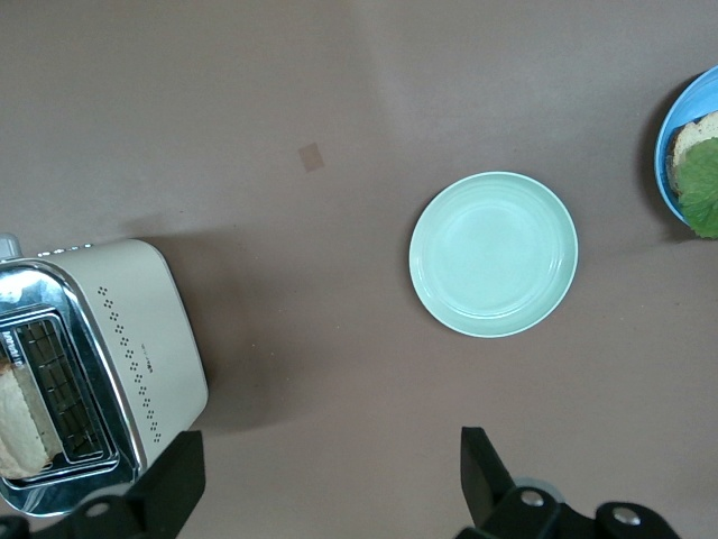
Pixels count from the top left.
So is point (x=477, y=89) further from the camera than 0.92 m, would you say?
no

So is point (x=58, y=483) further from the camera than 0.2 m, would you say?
yes

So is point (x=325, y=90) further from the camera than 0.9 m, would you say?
no

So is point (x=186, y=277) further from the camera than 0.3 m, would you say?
yes

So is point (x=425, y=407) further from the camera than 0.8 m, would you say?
no

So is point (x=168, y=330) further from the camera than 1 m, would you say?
no

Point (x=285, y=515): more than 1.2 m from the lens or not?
no

